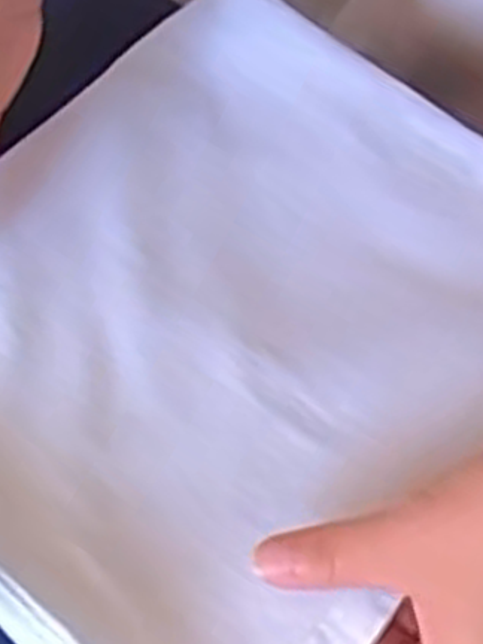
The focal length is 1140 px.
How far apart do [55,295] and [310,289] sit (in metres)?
0.099

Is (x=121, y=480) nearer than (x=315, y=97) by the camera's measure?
Yes

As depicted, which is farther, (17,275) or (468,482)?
(17,275)

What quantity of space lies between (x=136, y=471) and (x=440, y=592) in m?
0.114

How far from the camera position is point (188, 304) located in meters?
0.439

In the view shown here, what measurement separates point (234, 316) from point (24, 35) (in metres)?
0.135

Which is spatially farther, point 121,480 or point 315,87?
point 315,87

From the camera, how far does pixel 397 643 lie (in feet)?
1.266

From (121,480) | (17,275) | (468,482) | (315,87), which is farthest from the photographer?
(315,87)

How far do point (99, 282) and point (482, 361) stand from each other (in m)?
0.149

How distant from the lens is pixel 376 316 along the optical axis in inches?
17.31

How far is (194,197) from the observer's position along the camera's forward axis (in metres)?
0.467

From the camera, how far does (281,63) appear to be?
0.501 metres

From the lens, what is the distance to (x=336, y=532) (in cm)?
35.6

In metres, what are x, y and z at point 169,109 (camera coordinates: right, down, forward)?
(-0.032, -0.093, 0.490)

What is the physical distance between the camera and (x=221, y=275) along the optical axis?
1.462ft

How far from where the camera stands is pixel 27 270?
0.450 meters

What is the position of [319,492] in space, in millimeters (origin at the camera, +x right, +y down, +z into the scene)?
(26, 57, 394)

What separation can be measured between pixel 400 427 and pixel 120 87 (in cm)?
19.8

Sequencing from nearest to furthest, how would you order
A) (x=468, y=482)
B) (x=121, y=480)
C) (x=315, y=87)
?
(x=468, y=482) → (x=121, y=480) → (x=315, y=87)

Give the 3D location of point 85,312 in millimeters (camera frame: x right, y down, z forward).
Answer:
(-60, -4, 440)

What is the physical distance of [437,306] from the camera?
1.462 ft

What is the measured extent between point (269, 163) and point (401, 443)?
0.449 feet
